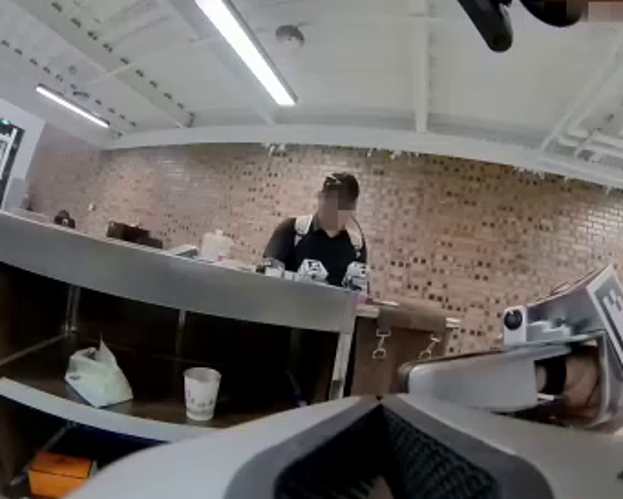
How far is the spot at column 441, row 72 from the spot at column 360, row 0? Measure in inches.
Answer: 33.5 in
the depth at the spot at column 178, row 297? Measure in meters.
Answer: 0.426 m
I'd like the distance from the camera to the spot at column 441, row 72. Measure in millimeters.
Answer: 1844 mm
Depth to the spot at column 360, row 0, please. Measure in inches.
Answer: 57.4 in
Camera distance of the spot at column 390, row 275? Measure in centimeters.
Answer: 239.0 cm
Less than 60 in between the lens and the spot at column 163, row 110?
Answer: No
